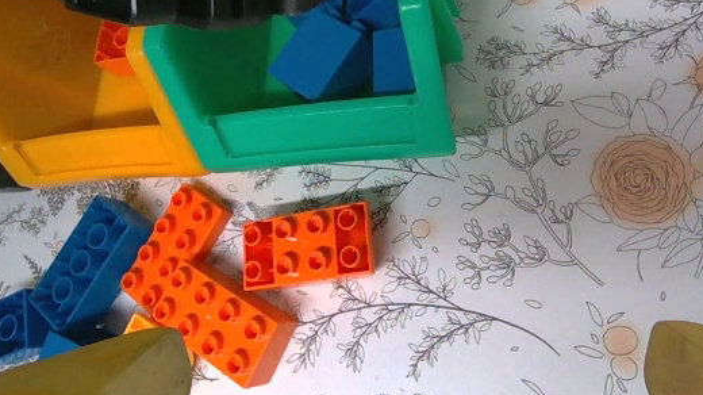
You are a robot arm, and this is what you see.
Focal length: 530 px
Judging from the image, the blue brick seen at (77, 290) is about 6.9 centimeters long.
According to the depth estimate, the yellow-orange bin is 30.0 centimeters from the camera.
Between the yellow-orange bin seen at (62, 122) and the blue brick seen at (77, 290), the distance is 9.7 centimeters.
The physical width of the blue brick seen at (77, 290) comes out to 3.8 centimeters.
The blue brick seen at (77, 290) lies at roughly 26.8 centimeters from the camera.
